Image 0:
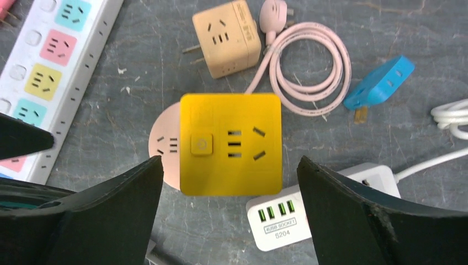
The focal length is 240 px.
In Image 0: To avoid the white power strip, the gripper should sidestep right.
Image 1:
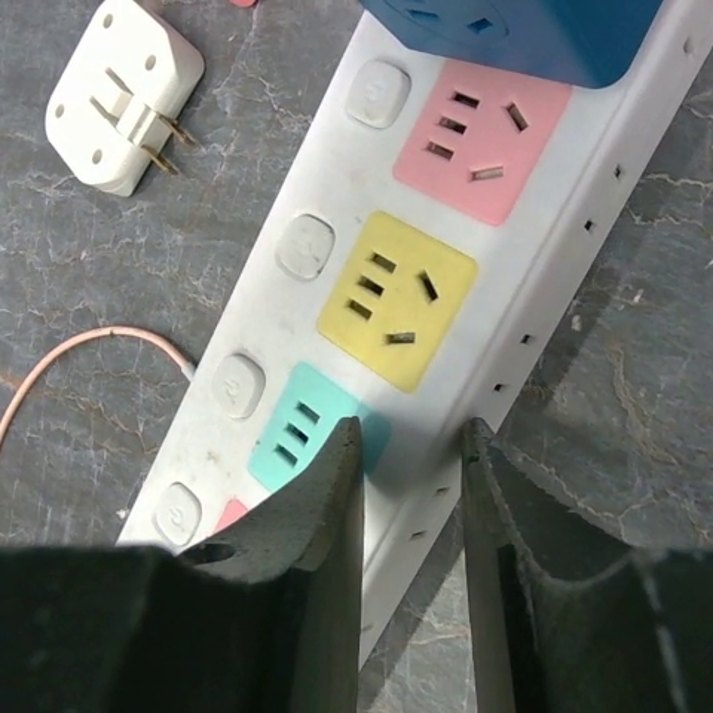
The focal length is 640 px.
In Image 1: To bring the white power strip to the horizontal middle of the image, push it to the right.
